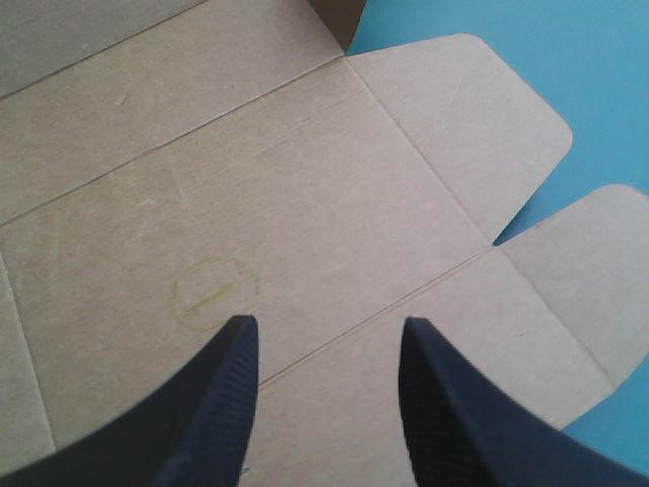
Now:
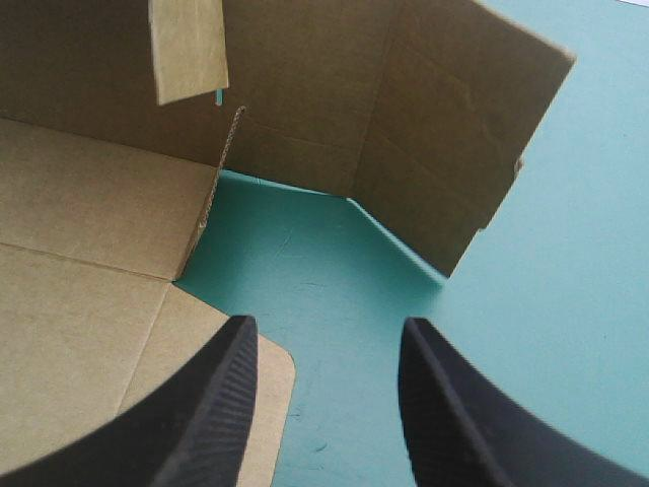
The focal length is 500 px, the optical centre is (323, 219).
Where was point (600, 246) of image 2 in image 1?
out of view
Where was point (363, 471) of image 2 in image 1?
hidden
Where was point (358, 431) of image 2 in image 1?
hidden
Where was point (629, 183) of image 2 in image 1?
out of view
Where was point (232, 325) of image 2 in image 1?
on the gripper
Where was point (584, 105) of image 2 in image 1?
out of view
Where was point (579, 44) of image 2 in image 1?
out of view
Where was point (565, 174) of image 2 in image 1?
out of view
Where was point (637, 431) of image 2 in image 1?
out of view
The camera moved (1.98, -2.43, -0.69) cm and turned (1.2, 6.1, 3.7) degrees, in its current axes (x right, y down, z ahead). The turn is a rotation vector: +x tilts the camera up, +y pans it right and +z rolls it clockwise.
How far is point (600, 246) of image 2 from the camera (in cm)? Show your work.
Match in image 1: out of view, so can't triangulate
Depth by eye: about 39.0 cm
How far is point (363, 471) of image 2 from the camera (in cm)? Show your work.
Match in image 1: hidden, so can't triangulate
Depth by eye: about 29.2 cm
